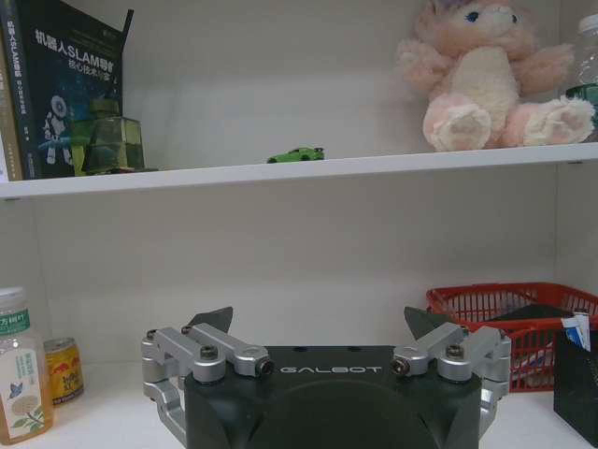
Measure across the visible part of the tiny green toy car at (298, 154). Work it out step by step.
Actual size ≈ 7.6 cm
Opposite edges: (270, 156), (324, 153)
Size in pixels = √((324 - 270)² + (156 - 153)²) = 54 px
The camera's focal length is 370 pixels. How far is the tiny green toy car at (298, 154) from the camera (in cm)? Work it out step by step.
Depth = focal length · actual size / size in pixels = 370 · 7.6 / 54 = 52.1 cm
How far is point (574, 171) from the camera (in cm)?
60.9
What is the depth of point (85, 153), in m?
0.547
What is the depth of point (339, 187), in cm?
66.2
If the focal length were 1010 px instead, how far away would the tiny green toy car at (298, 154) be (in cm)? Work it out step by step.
Depth = focal length · actual size / size in pixels = 1010 · 7.6 / 54 = 142.1 cm
